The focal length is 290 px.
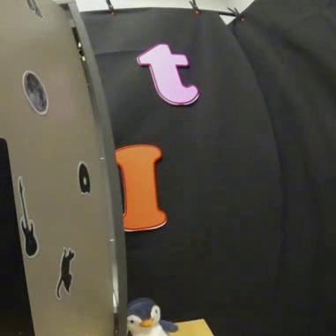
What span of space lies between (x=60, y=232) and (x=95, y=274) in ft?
0.39

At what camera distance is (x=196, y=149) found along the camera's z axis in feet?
3.38

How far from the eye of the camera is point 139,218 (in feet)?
3.19

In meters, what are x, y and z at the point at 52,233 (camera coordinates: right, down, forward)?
(-0.095, 0.062, 0.220)

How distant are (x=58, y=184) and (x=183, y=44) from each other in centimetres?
103.0

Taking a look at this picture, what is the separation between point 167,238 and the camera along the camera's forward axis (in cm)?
98.1

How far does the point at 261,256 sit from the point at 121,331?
30.12 inches

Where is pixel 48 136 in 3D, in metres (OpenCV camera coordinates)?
(-0.106, -0.035, 0.248)

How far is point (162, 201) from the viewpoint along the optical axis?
0.99 metres

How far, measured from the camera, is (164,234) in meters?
0.98

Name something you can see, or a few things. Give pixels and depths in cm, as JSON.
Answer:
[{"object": "toy penguin", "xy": [150, 331], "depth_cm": 65.8}]

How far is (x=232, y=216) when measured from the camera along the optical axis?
1.03 metres

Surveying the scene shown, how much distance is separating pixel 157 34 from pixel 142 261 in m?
0.98

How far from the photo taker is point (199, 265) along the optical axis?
993 mm

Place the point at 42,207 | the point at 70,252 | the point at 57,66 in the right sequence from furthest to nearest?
the point at 57,66 → the point at 70,252 → the point at 42,207

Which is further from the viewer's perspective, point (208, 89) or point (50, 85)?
point (208, 89)

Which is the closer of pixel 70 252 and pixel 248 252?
pixel 70 252

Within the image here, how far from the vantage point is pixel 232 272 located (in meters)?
1.01
